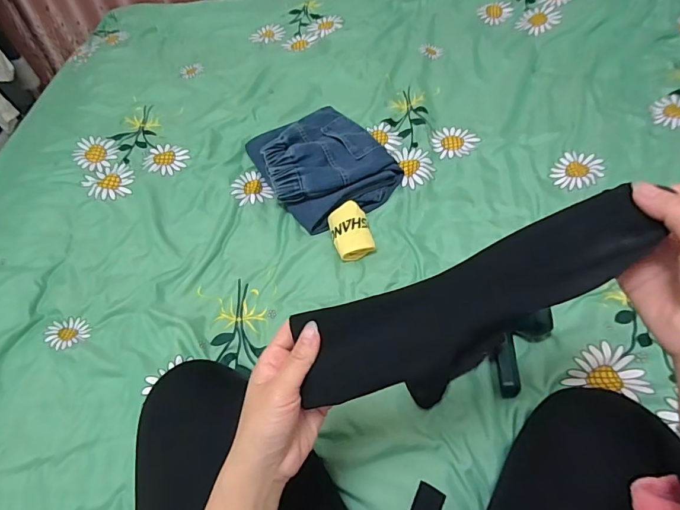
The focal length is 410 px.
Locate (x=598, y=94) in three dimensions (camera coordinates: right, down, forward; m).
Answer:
(0.524, -0.328, 0.888)

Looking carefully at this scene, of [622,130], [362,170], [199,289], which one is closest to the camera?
[199,289]

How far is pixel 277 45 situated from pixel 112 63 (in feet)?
1.387

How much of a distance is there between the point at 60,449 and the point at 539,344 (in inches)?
25.91

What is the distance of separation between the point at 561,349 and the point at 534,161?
369mm

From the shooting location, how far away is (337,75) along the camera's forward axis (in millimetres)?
956

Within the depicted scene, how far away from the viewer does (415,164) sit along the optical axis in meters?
0.785

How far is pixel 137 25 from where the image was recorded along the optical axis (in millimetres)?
1144

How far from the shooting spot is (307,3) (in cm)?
114.4

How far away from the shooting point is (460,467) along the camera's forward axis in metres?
0.507

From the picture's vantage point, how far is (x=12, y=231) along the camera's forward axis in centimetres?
69.3

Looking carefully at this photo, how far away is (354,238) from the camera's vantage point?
0.677 metres

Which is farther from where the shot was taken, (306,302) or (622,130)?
(622,130)

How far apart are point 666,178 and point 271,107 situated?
743 mm

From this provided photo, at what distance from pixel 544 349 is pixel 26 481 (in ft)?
2.272

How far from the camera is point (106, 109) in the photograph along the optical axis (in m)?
0.905

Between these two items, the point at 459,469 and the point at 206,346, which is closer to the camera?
the point at 459,469

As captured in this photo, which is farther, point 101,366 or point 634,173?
point 634,173

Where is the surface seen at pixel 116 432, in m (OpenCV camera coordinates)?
(-0.292, 0.231, 0.519)

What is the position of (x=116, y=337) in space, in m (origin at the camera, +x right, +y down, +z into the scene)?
(-0.333, 0.122, 0.591)

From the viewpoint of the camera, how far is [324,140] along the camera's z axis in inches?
30.40

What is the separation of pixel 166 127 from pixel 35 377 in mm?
549

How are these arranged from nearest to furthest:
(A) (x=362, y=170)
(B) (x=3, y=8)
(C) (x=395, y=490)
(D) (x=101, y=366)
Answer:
(C) (x=395, y=490), (D) (x=101, y=366), (A) (x=362, y=170), (B) (x=3, y=8)
